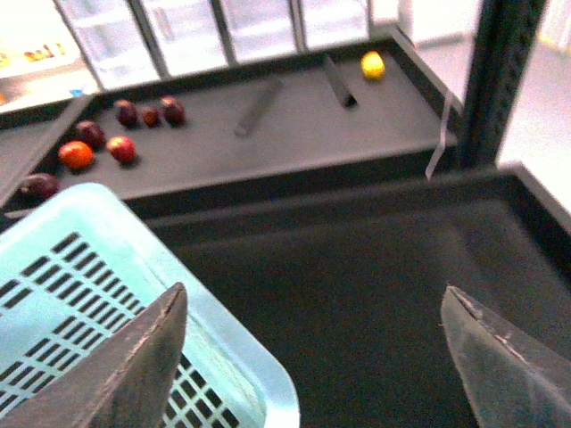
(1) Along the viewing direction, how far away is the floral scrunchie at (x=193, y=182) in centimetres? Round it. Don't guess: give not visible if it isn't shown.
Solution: not visible
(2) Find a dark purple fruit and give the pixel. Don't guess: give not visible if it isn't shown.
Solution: (x=89, y=135)
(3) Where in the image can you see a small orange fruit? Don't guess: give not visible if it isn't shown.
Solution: (x=76, y=153)
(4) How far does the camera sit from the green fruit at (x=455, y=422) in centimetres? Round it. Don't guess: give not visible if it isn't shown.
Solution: not visible
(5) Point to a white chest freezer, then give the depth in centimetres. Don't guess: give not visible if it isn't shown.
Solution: not visible
